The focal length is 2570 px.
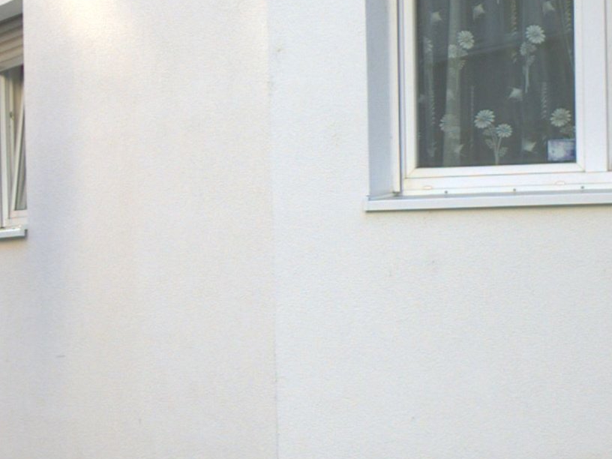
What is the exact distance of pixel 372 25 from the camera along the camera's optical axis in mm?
10939

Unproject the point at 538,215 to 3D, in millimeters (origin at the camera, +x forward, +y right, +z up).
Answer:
(10570, 947, 55)

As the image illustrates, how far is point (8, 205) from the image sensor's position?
1614cm

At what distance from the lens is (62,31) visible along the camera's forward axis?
14333mm

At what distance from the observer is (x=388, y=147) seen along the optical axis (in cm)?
1092

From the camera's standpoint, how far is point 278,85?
36.6 feet

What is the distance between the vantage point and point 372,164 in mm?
10941

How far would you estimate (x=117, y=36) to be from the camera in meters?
13.4

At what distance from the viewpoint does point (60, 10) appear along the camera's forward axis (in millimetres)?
14367

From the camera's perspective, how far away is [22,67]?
1614 cm

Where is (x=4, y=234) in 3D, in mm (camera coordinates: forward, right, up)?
(16110, -1896, -30)
